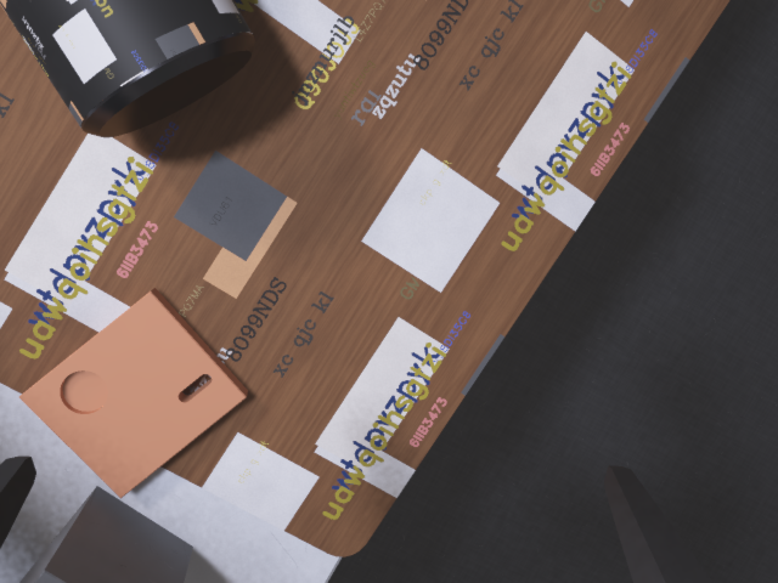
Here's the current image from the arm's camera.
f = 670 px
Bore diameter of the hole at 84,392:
20 mm
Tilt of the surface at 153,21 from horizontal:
14°
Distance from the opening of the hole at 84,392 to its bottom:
4 mm
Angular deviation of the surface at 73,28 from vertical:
67°
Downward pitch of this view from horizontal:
77°
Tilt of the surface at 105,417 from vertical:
89°
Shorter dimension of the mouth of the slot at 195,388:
6 mm
